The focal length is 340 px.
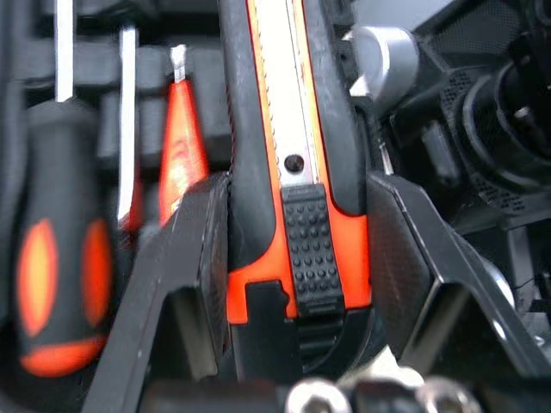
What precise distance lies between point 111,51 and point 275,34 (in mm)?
65

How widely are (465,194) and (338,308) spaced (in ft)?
0.686

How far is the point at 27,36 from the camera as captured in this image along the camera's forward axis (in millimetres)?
120

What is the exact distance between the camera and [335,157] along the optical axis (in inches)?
3.73

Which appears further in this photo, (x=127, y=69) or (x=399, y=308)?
(x=127, y=69)

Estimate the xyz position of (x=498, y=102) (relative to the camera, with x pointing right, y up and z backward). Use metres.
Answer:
(0.151, 0.071, -0.225)

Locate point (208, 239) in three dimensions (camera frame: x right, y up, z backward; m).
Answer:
(-0.013, -0.006, -0.068)

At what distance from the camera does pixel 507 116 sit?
0.223 metres

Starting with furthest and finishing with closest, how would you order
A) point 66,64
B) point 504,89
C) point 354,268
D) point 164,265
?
point 504,89
point 66,64
point 354,268
point 164,265

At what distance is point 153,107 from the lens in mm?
121

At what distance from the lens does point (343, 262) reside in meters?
0.088

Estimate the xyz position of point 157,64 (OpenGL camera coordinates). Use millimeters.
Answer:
(-43, 53, -124)

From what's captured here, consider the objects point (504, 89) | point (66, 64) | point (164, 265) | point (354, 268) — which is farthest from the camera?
point (504, 89)

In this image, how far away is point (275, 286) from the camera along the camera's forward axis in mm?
86

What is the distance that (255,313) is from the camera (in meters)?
0.086

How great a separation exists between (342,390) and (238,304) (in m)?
0.033

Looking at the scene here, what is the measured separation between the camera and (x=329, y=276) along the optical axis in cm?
8.6

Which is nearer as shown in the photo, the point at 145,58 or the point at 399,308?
the point at 399,308

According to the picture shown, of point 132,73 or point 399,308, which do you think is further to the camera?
point 132,73

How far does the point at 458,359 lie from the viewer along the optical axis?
2.42 inches

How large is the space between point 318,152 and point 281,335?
5.0 centimetres

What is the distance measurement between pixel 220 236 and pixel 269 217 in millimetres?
17
